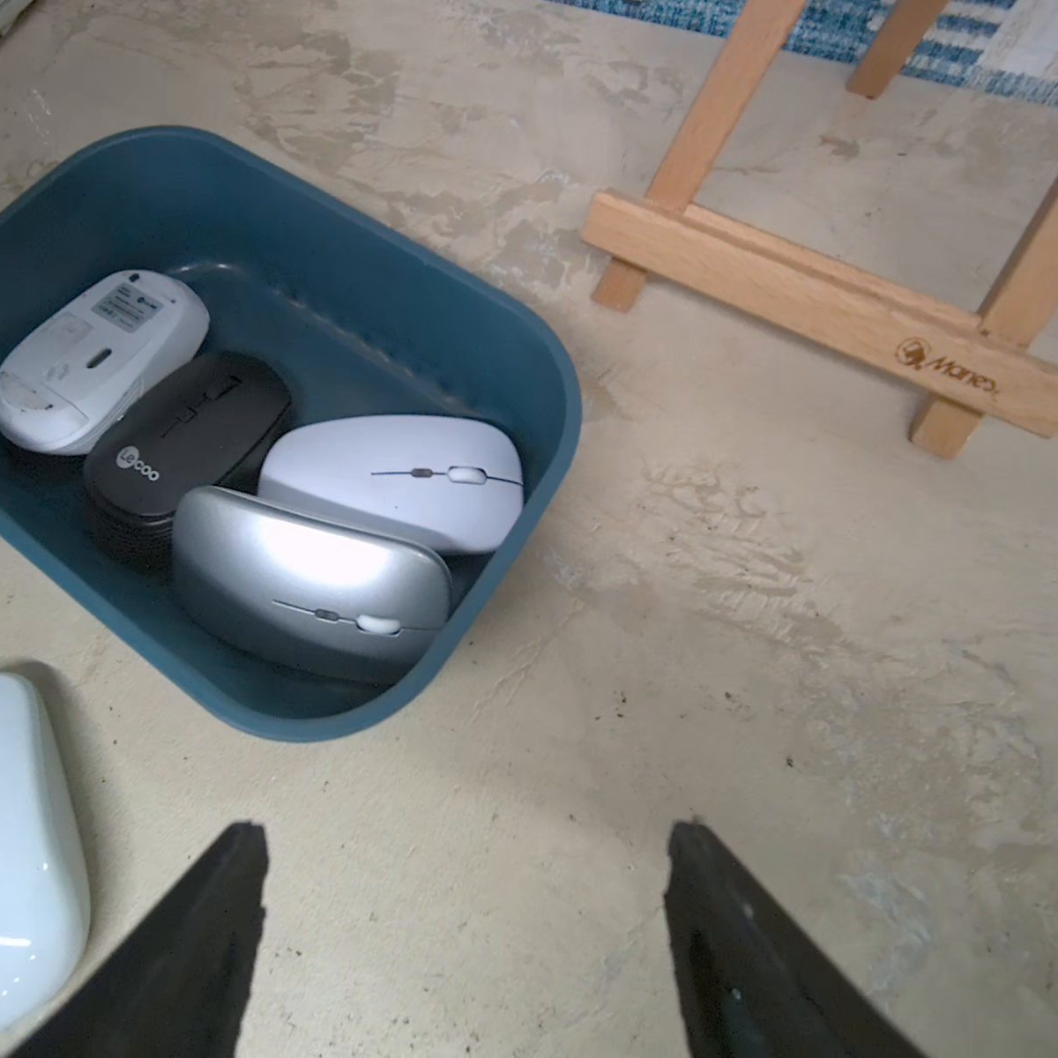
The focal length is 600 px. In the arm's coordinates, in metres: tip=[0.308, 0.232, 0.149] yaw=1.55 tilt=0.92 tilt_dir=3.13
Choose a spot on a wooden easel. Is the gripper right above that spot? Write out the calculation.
Wooden easel: pixel (822, 292)
Going straight down, the gripper lands at: (471, 847)
Offset right in the picture ≈ 0.133 m
Offset up in the picture ≈ 0.180 m
Picture right, in the arm's axes = (cos(yaw), sin(yaw)) = (cos(1.55), sin(1.55)) = (0.021, 1.000)
Picture up, in the arm's axes = (-sin(yaw), cos(yaw)) = (-1.000, 0.021)
Move = offset right × picture right + offset up × picture up = 0.133 × (0.021, 1.000) + 0.180 × (-1.000, 0.021) = (-0.177, 0.137) m
New position = tip + move = (0.308, 0.232) + (-0.177, 0.137) = (0.131, 0.369) m
Length of the move = √((-0.177)² + 0.137²) = 0.224 m
Lined up (within 0.02 m)? 0.224 ≥ 0.02, so no
